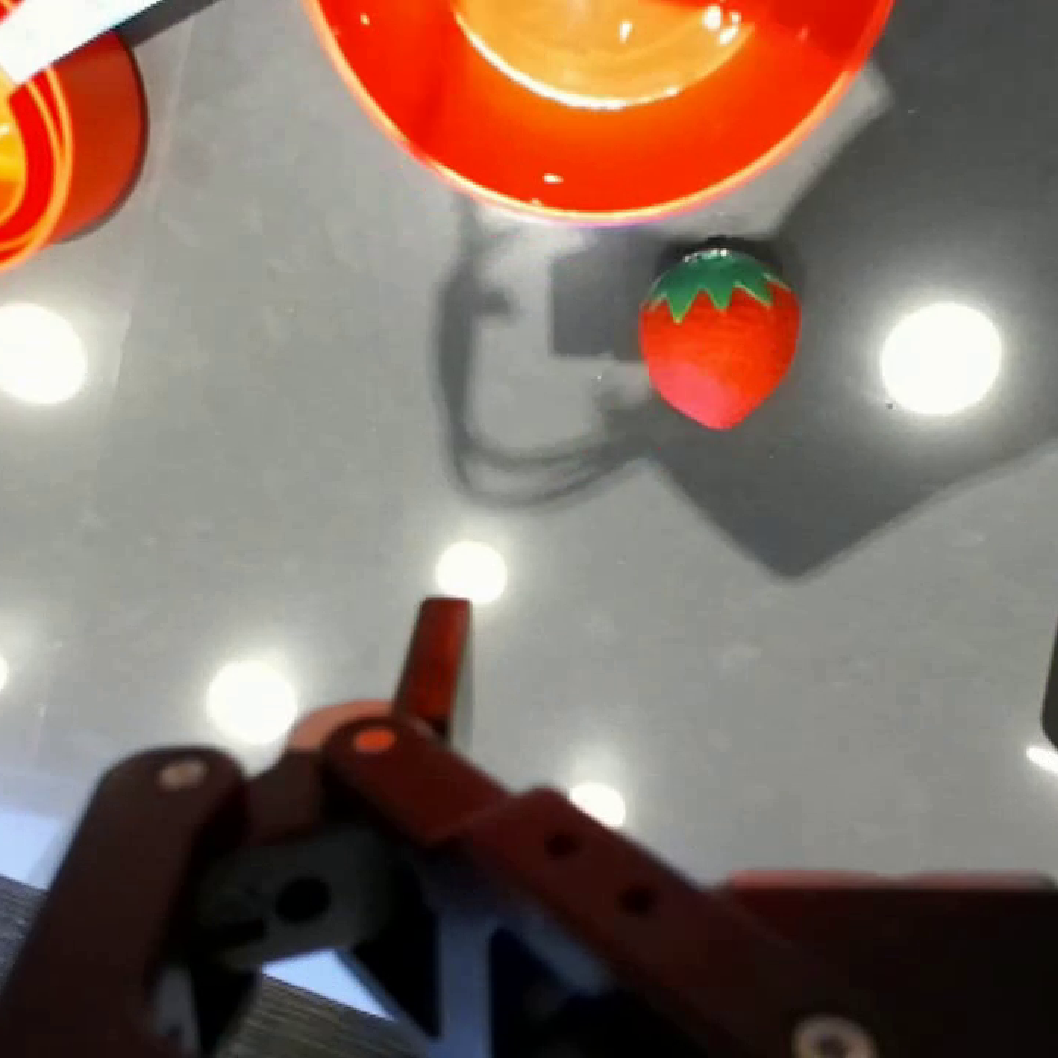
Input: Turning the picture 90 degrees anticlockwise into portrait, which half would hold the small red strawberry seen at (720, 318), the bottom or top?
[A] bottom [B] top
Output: B
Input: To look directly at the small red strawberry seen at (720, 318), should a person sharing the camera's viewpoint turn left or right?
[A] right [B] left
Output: A
